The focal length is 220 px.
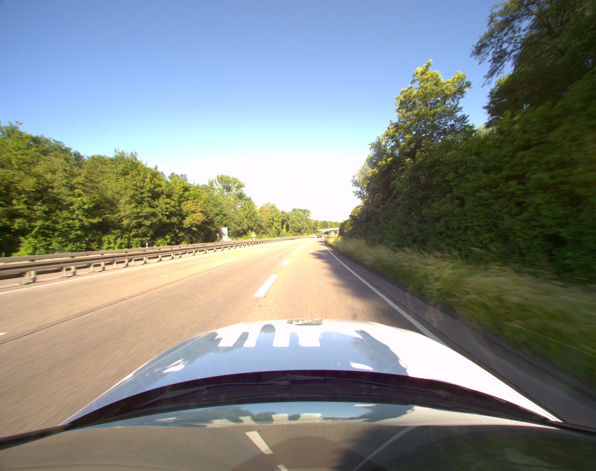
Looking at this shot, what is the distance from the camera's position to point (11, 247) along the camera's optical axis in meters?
20.5

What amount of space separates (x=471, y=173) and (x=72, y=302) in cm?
1317

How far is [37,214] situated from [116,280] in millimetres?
22879

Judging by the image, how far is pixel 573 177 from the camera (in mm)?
5157

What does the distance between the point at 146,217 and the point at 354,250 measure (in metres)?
35.1

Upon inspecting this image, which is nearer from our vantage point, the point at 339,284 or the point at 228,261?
the point at 339,284

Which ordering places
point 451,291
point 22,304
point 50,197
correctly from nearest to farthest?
point 451,291
point 22,304
point 50,197

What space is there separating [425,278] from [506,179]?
5701 mm

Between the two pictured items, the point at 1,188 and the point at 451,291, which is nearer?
the point at 451,291

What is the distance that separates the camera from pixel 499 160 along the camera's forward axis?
744 cm

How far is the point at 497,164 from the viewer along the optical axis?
748cm

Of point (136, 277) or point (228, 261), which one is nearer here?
point (136, 277)

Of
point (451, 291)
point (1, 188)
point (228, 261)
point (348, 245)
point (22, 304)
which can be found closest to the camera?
point (451, 291)

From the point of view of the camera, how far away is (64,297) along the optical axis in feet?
19.1

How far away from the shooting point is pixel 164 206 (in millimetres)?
36616

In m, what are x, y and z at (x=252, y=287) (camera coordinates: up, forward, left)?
(-1.60, 6.75, 1.51)

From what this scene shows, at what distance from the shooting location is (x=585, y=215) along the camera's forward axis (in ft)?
17.1

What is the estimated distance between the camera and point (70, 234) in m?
24.2

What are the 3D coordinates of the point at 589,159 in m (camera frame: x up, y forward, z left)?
(1.68, 5.10, -6.57)

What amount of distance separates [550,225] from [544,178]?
1.26 meters

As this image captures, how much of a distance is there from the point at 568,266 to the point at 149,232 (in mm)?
43576

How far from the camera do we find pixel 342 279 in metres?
7.88

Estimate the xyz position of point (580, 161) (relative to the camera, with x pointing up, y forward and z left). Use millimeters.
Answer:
(1699, 5277, -6575)
